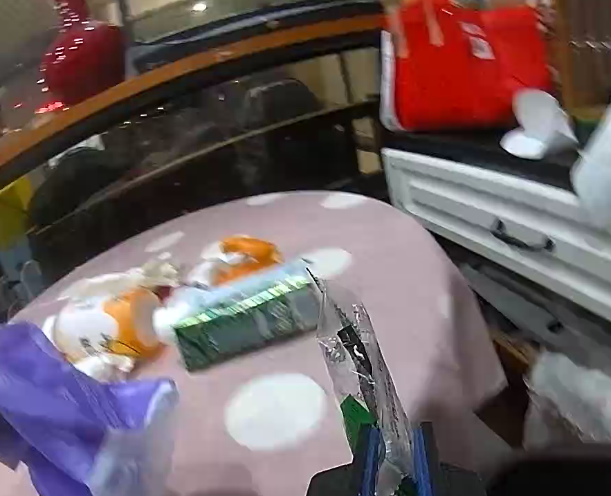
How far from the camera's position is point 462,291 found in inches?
14.22

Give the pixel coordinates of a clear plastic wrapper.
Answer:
(365, 369)

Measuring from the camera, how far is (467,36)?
1.900 feet

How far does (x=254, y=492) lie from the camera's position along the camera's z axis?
8.11 inches

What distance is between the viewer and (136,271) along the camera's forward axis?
404 mm

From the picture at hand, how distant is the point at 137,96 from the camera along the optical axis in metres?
0.69

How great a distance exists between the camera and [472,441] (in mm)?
294

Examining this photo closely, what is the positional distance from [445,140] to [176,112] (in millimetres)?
1128

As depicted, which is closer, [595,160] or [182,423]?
[182,423]

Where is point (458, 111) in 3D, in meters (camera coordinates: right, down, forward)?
(0.234, -0.231, 0.635)

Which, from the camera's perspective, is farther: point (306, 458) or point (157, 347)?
point (157, 347)

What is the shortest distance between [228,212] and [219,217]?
22 mm

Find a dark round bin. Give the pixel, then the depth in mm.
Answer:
(590, 488), 306 mm

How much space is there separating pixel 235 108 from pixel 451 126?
1170 millimetres

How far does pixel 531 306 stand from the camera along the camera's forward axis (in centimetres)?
69.8

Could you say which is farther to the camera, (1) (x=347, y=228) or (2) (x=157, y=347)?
(1) (x=347, y=228)

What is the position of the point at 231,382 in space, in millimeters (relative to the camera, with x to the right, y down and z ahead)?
(-58, 98, 304)

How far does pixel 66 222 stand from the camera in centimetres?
124.1

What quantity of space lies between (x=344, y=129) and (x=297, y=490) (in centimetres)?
139.0
